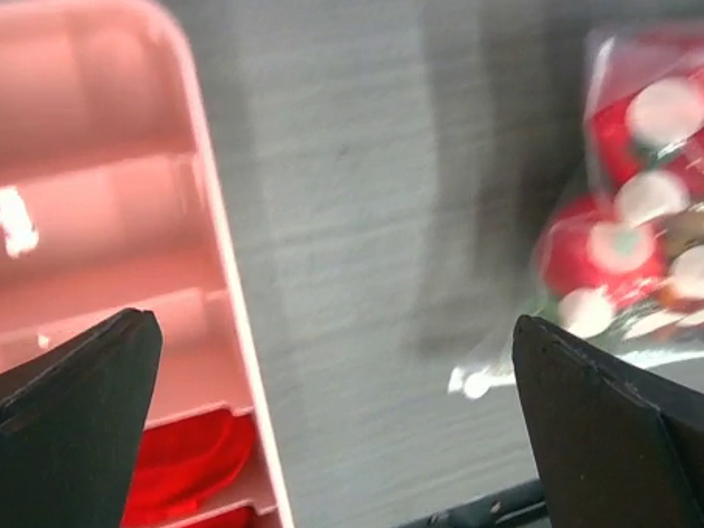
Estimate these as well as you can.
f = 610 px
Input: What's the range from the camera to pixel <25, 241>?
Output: That's 30 centimeters.
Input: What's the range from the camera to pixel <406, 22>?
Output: That's 32 centimeters.
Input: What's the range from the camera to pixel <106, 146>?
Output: That's 29 centimeters.
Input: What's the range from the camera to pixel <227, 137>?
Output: That's 31 centimeters.
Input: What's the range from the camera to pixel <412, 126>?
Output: That's 34 centimeters.
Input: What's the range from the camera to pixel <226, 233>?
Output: That's 24 centimeters.
